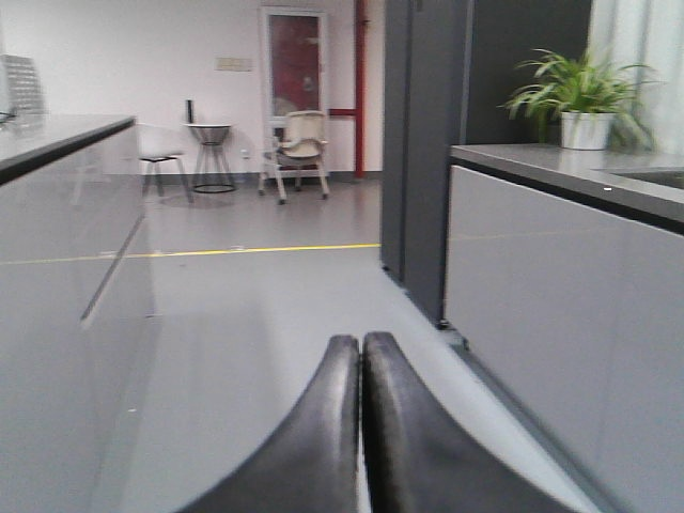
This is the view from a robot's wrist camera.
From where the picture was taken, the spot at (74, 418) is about 118 cm away.
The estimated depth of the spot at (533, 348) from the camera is 165 cm.
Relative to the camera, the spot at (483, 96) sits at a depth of 220 cm.
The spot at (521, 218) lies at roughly 167 cm from the camera.
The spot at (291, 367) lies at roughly 206 cm from the camera.
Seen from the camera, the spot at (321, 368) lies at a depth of 10 cm.
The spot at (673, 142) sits 189 cm from the camera.
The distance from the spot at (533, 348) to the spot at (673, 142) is 93 cm.
